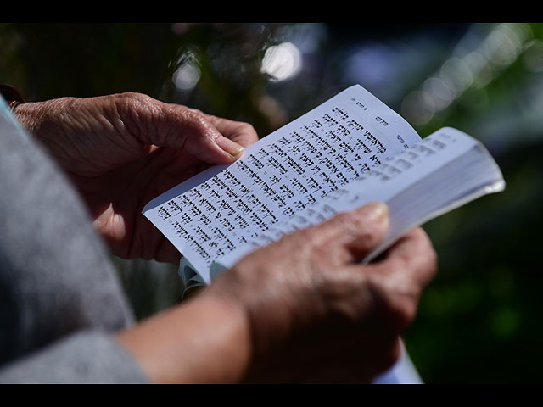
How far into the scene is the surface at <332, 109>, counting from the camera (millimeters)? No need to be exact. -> 500
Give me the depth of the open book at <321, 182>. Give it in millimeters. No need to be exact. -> 464
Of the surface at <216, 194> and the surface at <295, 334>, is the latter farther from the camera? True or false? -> false
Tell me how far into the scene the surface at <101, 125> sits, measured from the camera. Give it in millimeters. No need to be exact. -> 521
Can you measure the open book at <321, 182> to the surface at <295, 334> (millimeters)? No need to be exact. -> 123
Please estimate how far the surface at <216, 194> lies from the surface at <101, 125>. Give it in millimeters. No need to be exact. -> 82
